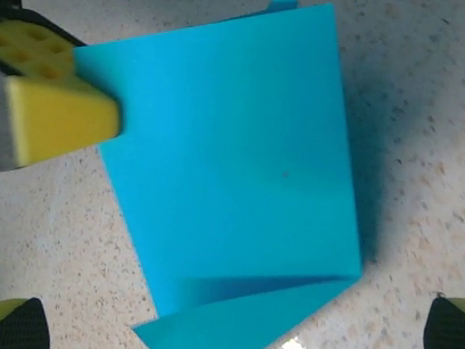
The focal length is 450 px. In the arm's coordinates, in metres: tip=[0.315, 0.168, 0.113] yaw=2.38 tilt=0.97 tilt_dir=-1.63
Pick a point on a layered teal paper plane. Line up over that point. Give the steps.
Layered teal paper plane: at (229, 161)
Going straight down, the gripper lands at: (428, 289)
Error right in the image ≈ -0.043 m
Error up in the image ≈ 0.048 m
Image right, in the arm's axes = (cos(yaw), sin(yaw)) = (cos(2.38), sin(2.38)) = (-0.724, 0.690)
Image up, in the arm's axes = (-sin(yaw), cos(yaw)) = (-0.690, -0.724)
Move = error right × image right + error up × image up = -0.043 × (-0.724, 0.690) + 0.048 × (-0.690, -0.724) = (-0.002, -0.064) m
Goal = tip + move = (0.315, 0.168) + (-0.002, -0.064) = (0.313, 0.104) m
Length of the move = √((-0.002)² + (-0.064)²) = 0.064 m
Lined up already (within 0.02 m)? 0.064 ≥ 0.02, so no
